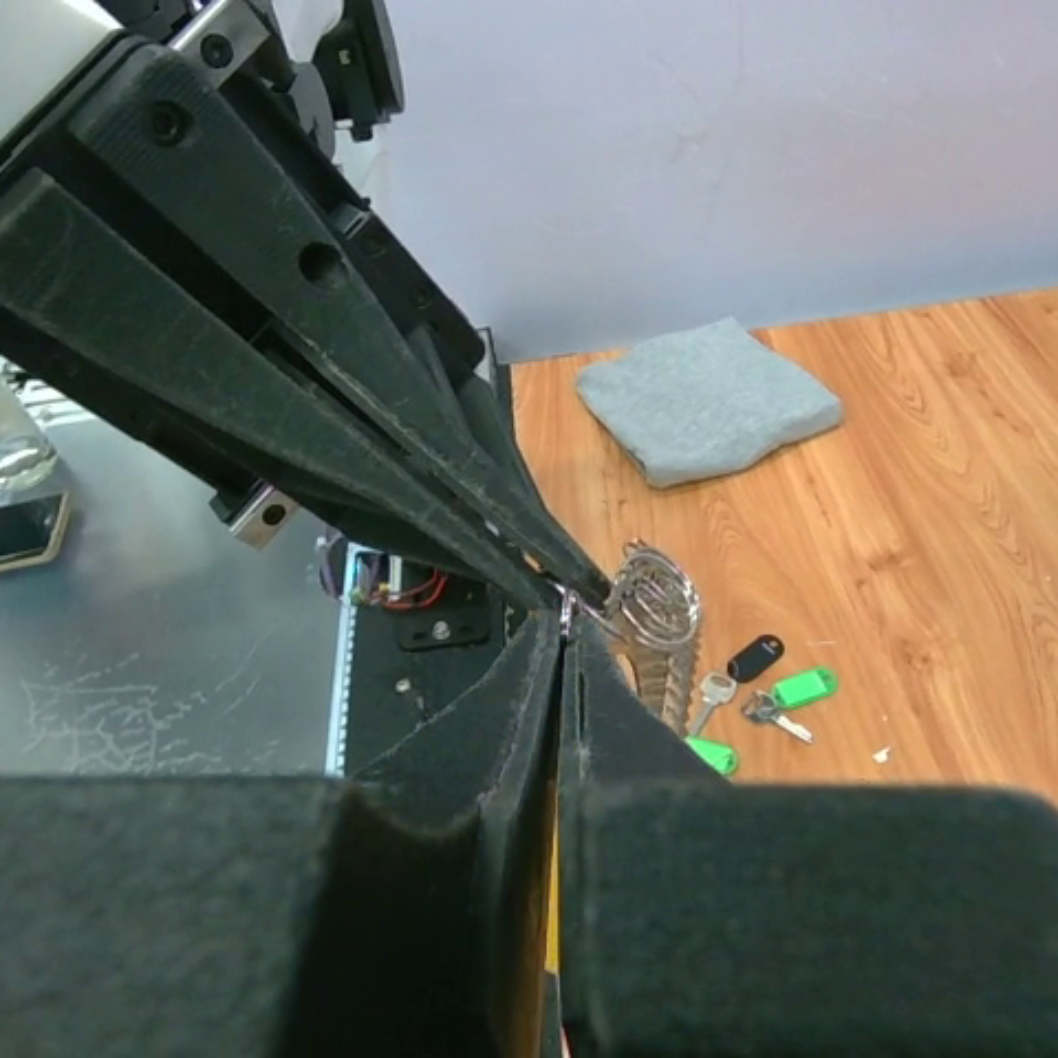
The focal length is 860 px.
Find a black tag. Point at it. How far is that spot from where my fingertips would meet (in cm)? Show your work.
Where the fingertips would meet: at (564, 636), depth ≈ 14.9 cm
Black tag: at (768, 649), depth ≈ 62.5 cm
Forward = object depth - fingertip depth = 62.5 - 14.9 = 47.6 cm
Right of the fingertips ≈ 12.8 cm
Down from the fingertips ≈ 7.2 cm
Total distance = √(forward² + right² + down²) = √(47.6² + 12.8² + 7.2²) = 49.8 cm
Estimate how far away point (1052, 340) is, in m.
0.836
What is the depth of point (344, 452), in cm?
15.8
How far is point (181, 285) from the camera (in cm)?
15.4
